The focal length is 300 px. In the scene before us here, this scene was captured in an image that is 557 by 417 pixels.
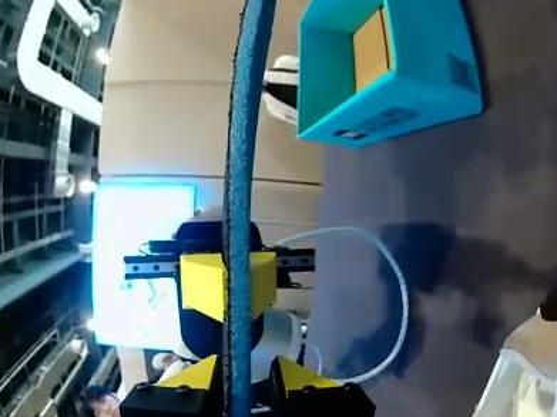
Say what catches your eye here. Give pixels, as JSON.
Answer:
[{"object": "insole", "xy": [250, 140]}]

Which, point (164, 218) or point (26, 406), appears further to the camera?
point (26, 406)

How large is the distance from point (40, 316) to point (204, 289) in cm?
682.6

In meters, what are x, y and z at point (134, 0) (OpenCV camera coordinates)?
(-0.975, -1.578, 1.623)

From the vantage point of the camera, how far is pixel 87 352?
17.701 ft

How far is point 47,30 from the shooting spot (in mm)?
3798

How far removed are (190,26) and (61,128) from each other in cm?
466.3

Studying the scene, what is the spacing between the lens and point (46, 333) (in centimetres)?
448.1

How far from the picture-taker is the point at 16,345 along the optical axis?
11.857ft

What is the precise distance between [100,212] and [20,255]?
4.777m

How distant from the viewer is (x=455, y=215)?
0.352 m

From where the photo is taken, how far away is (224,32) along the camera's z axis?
1.807 metres

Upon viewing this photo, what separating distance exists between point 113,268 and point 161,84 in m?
1.230

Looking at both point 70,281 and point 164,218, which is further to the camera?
point 70,281

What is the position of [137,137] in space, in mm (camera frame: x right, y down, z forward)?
(-908, -493, 1785)

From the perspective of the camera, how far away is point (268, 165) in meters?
1.999

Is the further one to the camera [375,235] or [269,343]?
[375,235]

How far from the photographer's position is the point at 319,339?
2.606ft
